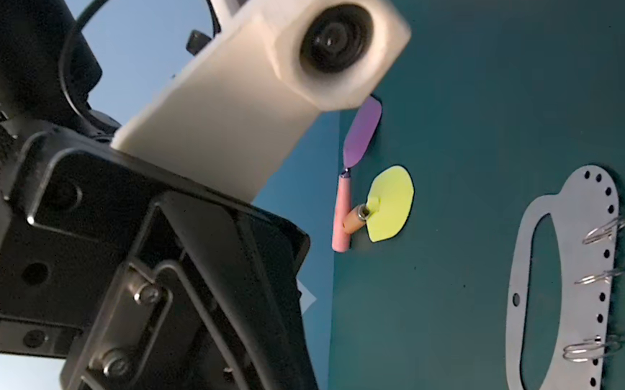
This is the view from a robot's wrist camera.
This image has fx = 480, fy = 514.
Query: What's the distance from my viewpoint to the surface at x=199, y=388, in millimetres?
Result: ~126 mm
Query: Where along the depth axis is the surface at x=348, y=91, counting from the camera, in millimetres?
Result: ~136 mm
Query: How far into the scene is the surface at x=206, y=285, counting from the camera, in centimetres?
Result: ~11.8 cm
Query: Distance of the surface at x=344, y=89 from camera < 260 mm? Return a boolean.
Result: true
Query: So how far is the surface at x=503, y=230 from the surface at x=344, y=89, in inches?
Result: ~9.0 in
